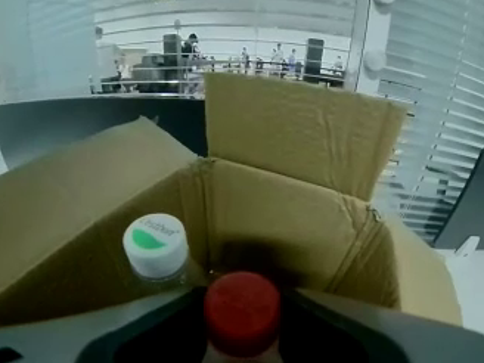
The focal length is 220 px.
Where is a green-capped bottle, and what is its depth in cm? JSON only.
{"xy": [154, 250], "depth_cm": 10.4}
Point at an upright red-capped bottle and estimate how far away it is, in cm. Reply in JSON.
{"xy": [242, 343], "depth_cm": 8.2}
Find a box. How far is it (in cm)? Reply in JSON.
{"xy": [49, 222], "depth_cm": 12.6}
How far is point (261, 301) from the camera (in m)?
0.09
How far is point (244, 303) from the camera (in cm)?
9.2
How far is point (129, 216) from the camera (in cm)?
16.7
